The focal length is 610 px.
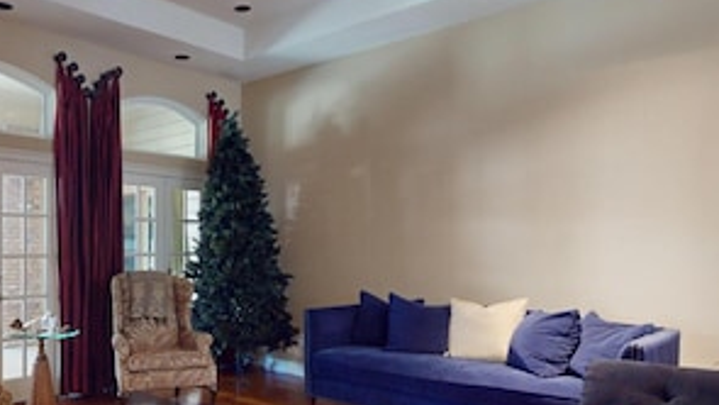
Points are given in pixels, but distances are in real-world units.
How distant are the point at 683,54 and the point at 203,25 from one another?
3487mm

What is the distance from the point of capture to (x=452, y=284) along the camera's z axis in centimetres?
531

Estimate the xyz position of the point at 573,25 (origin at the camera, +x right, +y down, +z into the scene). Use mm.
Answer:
(1385, -1211, 4933)

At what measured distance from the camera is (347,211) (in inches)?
233

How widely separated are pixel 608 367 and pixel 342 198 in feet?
11.6

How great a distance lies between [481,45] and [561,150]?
1039mm

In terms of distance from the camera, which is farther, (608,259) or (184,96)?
(184,96)

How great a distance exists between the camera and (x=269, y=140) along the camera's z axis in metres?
6.46

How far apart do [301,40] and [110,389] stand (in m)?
3.48

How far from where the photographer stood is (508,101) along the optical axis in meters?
5.15

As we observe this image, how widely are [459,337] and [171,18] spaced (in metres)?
3.43

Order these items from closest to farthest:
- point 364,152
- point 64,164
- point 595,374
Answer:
point 595,374 < point 64,164 < point 364,152

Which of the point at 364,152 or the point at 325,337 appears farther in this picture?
the point at 364,152

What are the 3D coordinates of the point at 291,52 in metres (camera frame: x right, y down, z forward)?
(-0.68, -1.37, 5.74)

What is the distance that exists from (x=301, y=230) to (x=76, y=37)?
2.81 m

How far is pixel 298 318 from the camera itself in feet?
20.6

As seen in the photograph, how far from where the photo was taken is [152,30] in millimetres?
4893

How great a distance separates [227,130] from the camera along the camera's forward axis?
5740mm

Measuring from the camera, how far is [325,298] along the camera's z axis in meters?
6.06

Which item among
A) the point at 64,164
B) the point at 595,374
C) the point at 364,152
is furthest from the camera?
the point at 364,152

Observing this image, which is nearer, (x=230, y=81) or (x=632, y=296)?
(x=632, y=296)

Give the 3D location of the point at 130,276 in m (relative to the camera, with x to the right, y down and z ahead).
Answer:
(-1.89, 0.61, 4.72)

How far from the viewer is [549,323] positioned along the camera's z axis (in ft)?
14.4
